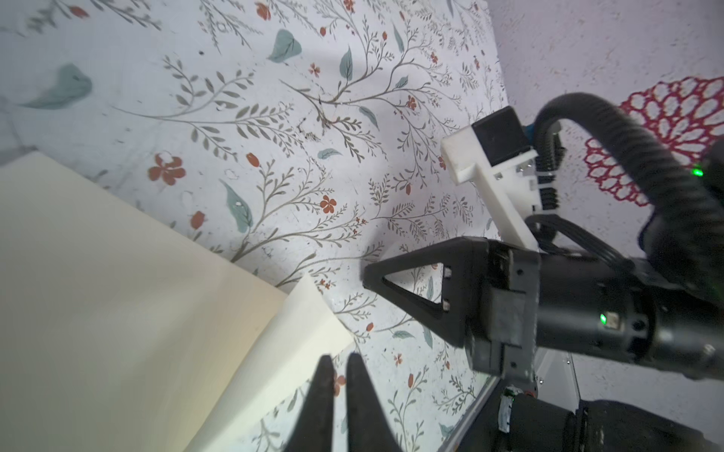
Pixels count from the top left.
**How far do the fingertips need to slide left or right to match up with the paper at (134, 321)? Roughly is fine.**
Left by 4 inches

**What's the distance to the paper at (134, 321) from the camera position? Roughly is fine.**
~5 inches

